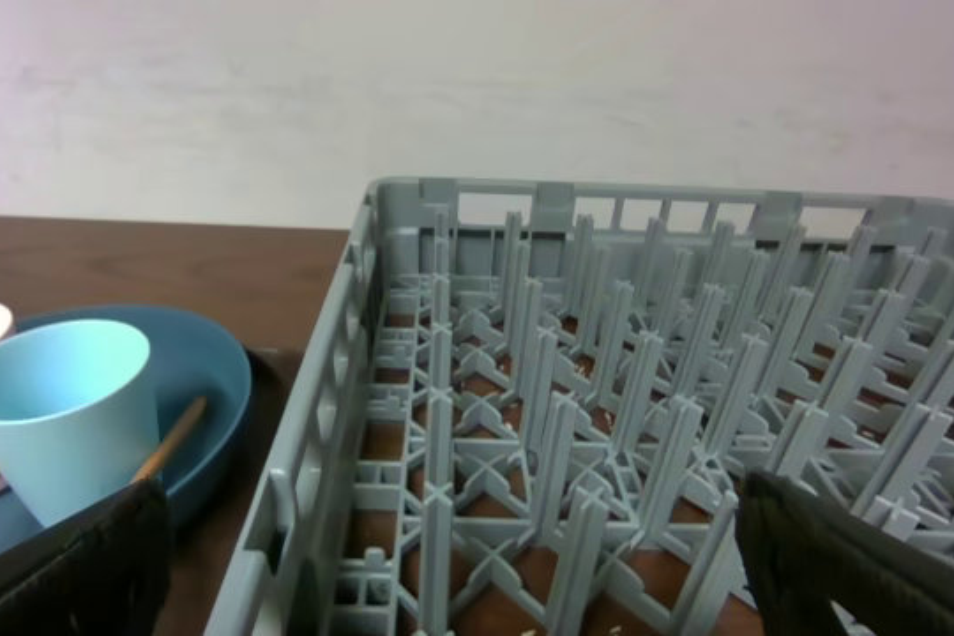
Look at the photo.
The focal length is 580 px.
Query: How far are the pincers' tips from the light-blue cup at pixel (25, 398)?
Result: About 0.266 m.
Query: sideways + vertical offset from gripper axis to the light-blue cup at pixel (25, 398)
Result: Left: 0.200 m, down: 0.078 m.
